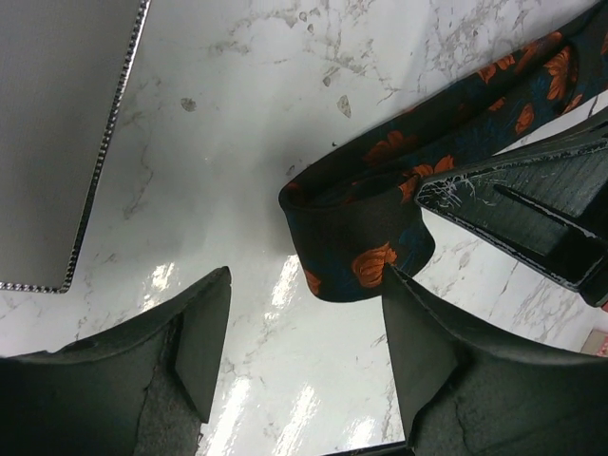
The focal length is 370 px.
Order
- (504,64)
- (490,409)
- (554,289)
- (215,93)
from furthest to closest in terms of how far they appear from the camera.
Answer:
(554,289), (504,64), (215,93), (490,409)

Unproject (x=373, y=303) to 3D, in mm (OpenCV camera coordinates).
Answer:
(41, 48, 241)

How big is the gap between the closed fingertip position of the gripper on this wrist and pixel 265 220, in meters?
0.040

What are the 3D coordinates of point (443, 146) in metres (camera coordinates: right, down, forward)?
(0.075, -0.046, 0.207)

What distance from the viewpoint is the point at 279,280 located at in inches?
7.59

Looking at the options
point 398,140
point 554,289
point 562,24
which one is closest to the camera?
point 398,140

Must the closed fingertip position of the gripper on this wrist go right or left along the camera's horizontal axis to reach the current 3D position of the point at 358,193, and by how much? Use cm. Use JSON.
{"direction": "right", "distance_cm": 2.4}

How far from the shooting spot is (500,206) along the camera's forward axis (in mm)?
168

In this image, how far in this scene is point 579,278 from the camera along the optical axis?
0.518ft

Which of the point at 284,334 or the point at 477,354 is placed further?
the point at 284,334

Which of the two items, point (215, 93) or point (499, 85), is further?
point (499, 85)

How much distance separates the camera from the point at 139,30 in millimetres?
94

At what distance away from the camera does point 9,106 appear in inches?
3.44

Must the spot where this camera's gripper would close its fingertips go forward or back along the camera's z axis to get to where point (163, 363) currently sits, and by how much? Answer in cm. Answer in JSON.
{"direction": "back", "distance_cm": 6.9}

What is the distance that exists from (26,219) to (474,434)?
0.390ft

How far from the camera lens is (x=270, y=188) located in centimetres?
17.2

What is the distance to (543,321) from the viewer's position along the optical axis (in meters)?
0.414

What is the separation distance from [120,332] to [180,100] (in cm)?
9.2

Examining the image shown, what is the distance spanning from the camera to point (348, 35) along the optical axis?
0.168 meters

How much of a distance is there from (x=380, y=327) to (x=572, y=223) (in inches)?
5.28

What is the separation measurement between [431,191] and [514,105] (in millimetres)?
103

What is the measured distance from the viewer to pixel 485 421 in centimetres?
6.2

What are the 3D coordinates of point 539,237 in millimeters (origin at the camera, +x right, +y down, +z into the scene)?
(104, 4, 167)

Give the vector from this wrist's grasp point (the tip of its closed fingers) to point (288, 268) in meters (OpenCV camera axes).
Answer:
(-0.009, 0.002, 0.044)

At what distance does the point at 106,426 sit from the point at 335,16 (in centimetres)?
16.7

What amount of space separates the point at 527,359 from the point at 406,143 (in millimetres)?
155

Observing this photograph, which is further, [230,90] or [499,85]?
[499,85]
